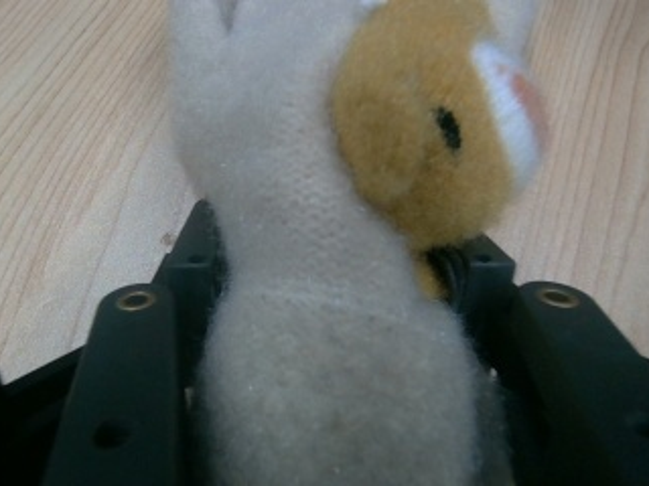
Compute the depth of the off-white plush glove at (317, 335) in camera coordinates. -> It's about 6.5 centimeters away.
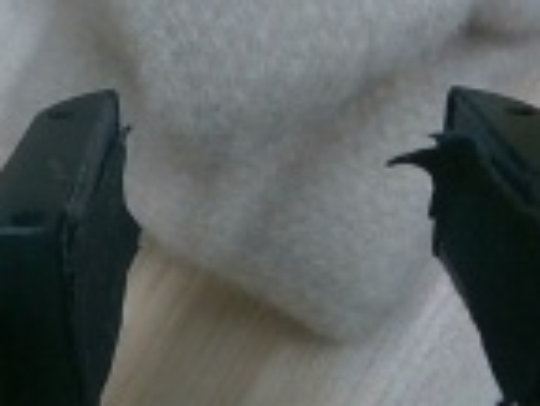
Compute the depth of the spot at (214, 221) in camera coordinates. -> It's about 13.4 centimeters away.
